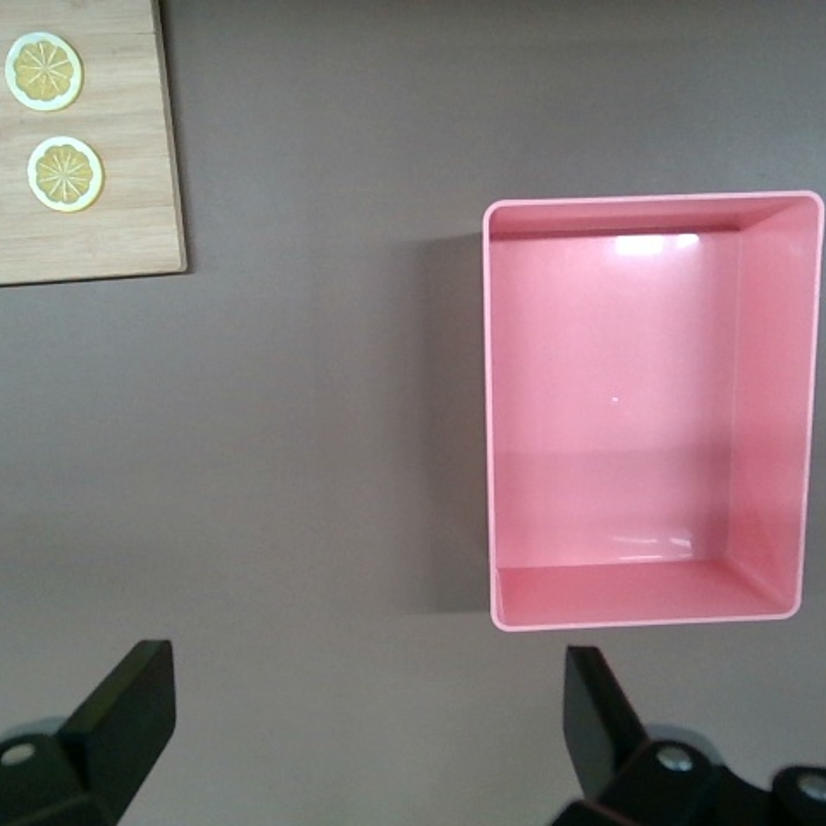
**Question:** How far is the bin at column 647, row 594 from my fingertips in cm?
**Answer:** 44.6 cm

